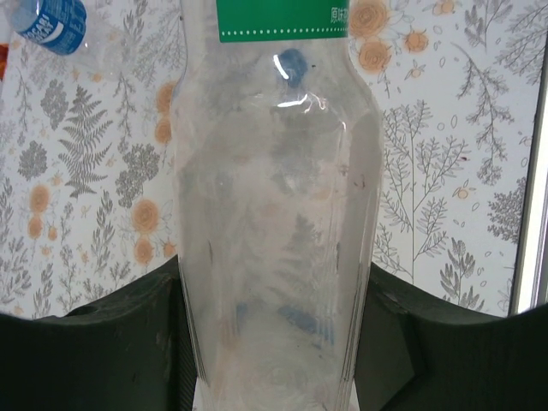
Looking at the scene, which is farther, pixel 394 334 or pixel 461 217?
pixel 461 217

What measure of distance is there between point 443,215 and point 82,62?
424 mm

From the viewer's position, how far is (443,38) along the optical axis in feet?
0.987

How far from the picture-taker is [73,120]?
1.527 ft

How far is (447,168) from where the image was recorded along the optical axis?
29.3 cm

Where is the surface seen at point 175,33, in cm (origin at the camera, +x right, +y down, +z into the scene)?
(-11.8, -21.3, 41.2)

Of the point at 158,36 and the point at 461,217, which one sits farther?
the point at 158,36

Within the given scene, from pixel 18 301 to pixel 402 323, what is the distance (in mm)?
575

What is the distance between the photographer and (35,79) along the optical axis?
1.644 ft

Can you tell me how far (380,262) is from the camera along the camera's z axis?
30.6cm

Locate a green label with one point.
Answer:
(282,19)

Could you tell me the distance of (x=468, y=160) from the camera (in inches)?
11.30

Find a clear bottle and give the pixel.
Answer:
(274, 171)

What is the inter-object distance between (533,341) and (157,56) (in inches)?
18.28

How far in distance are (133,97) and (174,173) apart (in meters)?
0.124

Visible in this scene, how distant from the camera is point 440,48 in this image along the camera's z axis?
0.301m

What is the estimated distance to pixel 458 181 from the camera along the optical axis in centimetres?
28.9

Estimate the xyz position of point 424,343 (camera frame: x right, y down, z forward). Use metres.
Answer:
(0.030, 0.027, 0.065)

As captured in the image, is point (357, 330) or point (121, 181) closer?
point (357, 330)
